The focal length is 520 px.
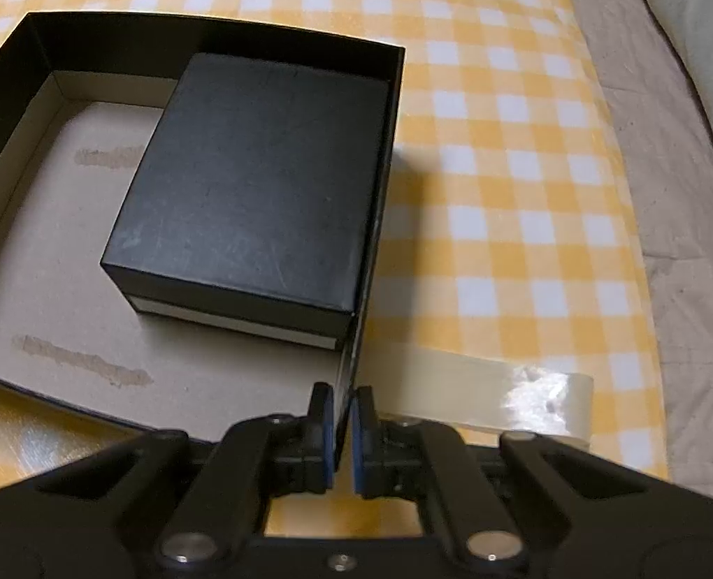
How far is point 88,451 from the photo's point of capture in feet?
0.64

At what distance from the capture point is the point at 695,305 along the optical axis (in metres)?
0.26

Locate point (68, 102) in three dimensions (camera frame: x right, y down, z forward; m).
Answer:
(-0.170, -0.109, 0.258)

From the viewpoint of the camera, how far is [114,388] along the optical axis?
20.8 centimetres

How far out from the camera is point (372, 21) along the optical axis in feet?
0.98

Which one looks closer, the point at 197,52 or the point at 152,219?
the point at 152,219

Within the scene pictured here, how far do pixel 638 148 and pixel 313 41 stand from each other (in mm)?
227

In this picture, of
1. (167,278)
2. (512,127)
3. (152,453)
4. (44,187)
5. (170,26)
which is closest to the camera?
(152,453)

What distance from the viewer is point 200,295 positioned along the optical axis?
0.609 feet

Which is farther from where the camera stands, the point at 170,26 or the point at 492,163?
the point at 492,163

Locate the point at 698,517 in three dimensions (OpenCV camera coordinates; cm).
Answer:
(4.8, 3.2, 5.6)

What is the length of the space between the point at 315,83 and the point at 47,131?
165mm

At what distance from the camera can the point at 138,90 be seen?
9.73 inches

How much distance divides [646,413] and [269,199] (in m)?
0.21

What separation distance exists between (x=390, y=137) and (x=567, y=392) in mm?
143

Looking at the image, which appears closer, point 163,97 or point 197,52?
point 197,52

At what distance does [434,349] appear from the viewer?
0.23m

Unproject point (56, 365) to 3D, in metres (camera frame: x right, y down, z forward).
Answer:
(-0.137, 0.036, 0.208)

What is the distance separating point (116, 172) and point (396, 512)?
8.36 inches

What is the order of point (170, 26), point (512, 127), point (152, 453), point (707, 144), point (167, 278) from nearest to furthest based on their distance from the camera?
1. point (152, 453)
2. point (167, 278)
3. point (170, 26)
4. point (512, 127)
5. point (707, 144)

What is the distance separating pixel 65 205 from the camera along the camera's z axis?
0.24 metres

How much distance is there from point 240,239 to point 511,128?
0.18 metres

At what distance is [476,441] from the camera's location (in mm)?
216
